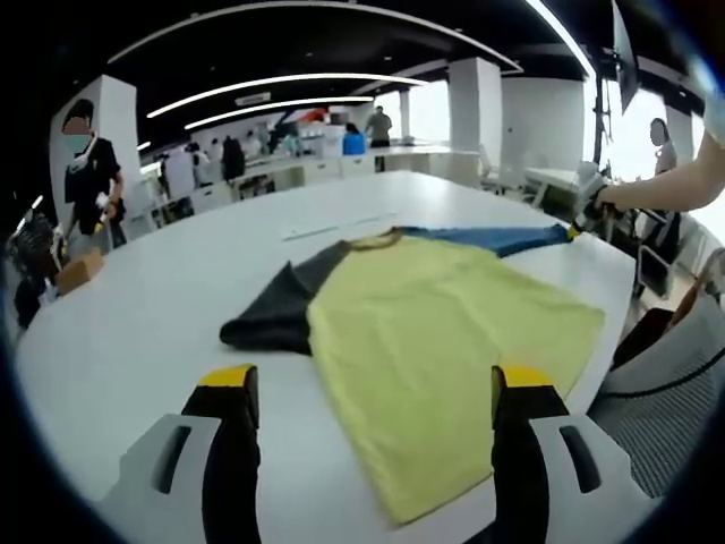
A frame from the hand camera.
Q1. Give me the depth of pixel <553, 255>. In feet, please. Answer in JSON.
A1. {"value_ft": 1.3}

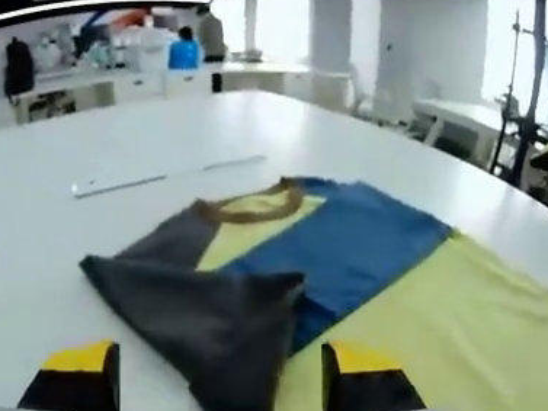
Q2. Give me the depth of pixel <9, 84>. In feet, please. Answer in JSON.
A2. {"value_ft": 4.4}

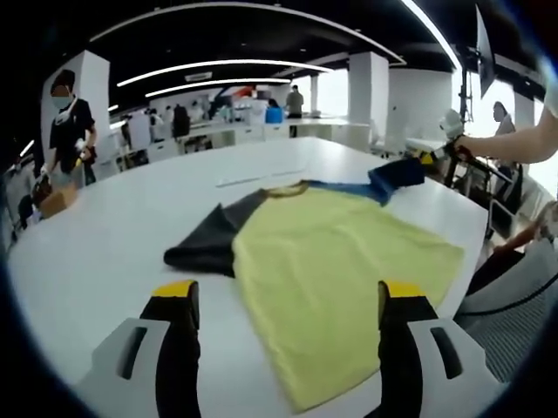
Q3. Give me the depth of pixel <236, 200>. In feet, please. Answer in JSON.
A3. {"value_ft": 1.4}

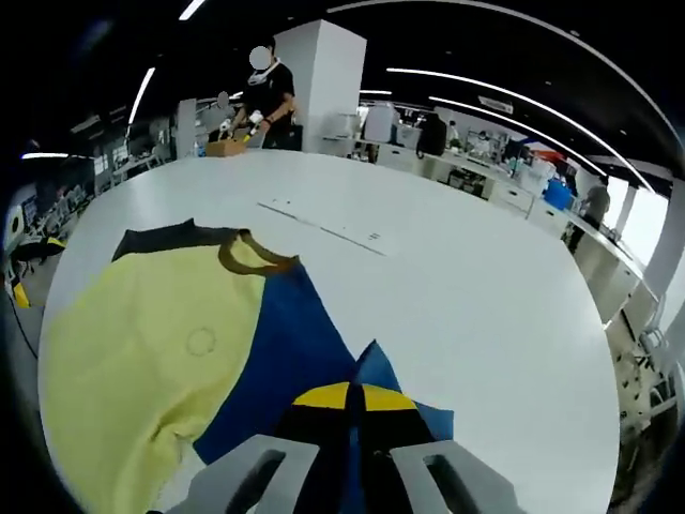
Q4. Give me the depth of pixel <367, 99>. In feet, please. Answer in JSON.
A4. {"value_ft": 15.4}

